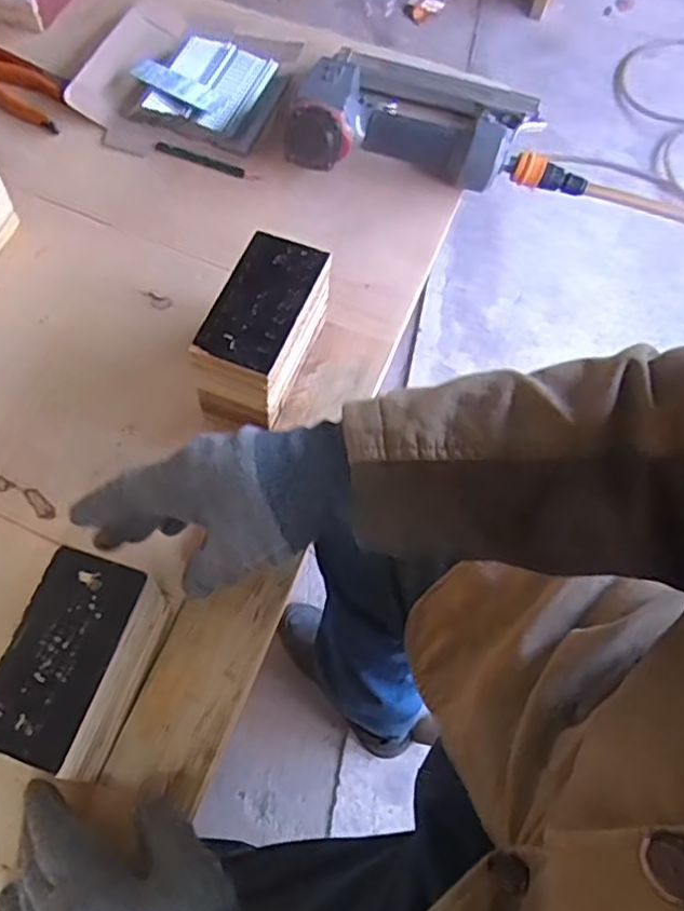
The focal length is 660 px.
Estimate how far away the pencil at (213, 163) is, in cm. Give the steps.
Opposite edges: (155, 145), (260, 179)
Real span across the view: about 10.6 cm
Span in pixels = sqrt((260 - 155)^2 + (179 - 145)^2) = 110 px
Distance = focal length * real span / span in pixels = 660 * 10.6 / 110 = 63.6 cm
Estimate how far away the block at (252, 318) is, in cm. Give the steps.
Opposite edges: (303, 244), (217, 419)
Real span across the view: about 15.0 cm
Span in pixels = sqrt((303 - 217)^2 + (419 - 244)^2) = 195 px
Distance = focal length * real span / span in pixels = 660 * 15.0 / 195 = 50.8 cm
